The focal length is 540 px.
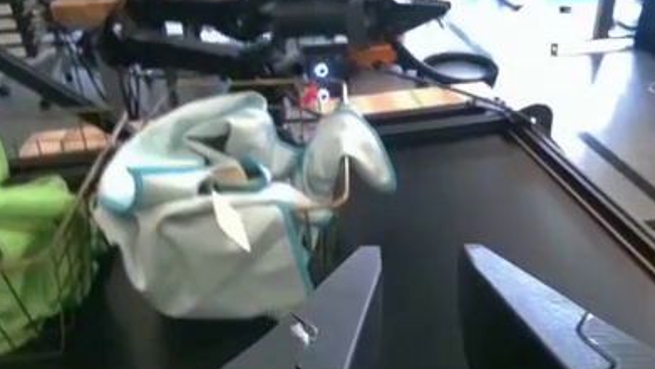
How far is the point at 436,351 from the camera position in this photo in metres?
0.480

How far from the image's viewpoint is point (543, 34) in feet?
12.690

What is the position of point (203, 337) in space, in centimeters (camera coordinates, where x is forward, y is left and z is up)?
(52.0, 11.3, -14.2)

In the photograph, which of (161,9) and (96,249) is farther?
(161,9)

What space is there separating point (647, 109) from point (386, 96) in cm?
240.1

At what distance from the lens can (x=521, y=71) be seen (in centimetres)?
335.5

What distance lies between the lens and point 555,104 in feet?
9.498

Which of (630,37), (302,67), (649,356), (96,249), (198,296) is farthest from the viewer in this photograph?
(630,37)

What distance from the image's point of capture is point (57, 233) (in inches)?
18.93

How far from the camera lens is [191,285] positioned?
0.464 m

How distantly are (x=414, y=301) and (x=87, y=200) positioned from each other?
0.327 metres

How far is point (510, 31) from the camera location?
4005 mm

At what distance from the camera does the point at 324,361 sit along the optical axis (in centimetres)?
6.2

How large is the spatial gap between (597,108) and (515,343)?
10.182ft

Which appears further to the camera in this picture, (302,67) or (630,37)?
(630,37)

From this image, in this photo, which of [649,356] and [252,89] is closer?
[649,356]

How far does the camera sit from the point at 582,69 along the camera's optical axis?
129.85 inches

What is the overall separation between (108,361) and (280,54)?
391mm

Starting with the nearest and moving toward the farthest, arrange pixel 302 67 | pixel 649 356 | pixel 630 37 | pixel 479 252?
pixel 649 356
pixel 479 252
pixel 302 67
pixel 630 37

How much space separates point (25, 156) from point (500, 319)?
83.8cm

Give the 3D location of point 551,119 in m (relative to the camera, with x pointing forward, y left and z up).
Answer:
(0.830, -0.355, 0.102)

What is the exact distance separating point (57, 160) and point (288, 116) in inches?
12.97

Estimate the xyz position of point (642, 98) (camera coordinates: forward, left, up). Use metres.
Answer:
(2.853, -1.747, 0.480)
